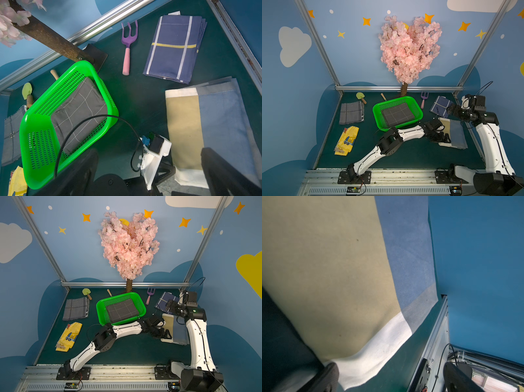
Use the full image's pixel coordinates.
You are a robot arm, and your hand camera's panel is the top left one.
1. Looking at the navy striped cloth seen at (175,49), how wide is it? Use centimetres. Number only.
16.6
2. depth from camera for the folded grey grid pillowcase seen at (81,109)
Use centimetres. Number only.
44.2
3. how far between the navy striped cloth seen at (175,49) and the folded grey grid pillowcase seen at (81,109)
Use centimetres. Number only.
41.6
